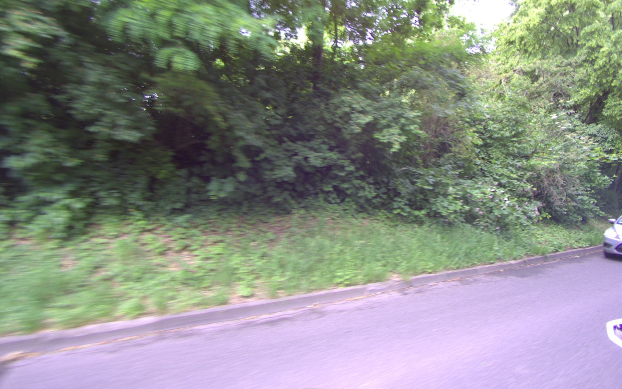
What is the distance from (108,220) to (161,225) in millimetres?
818

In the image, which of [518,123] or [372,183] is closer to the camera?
[372,183]

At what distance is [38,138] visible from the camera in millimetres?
4397

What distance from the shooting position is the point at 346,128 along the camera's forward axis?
6.92 m

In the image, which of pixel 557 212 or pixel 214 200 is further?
pixel 557 212

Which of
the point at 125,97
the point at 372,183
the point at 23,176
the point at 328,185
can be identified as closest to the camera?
the point at 23,176

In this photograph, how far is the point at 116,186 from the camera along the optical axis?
564 cm

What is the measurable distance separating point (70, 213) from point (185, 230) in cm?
164

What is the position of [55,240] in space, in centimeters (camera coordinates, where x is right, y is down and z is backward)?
(-369, 60, -457)

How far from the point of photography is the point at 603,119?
1554 centimetres

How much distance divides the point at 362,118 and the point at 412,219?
341 cm

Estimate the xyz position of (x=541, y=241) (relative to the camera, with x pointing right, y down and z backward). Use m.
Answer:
(6.74, 1.28, -9.42)

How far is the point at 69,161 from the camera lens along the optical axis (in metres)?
4.81

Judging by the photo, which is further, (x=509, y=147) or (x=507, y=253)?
(x=509, y=147)

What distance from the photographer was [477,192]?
841 centimetres

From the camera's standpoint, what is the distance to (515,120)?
43.1 ft

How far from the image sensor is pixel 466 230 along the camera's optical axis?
26.2 feet

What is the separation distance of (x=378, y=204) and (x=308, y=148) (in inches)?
113

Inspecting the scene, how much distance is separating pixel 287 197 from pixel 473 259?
4163 mm

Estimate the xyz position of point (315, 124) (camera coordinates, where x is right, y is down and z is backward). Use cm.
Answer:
(5, -164, -759)

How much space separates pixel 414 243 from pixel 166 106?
536 cm

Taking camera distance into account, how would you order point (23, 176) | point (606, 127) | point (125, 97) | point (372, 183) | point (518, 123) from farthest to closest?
point (606, 127) > point (518, 123) > point (372, 183) > point (125, 97) > point (23, 176)

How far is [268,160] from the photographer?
6986 millimetres
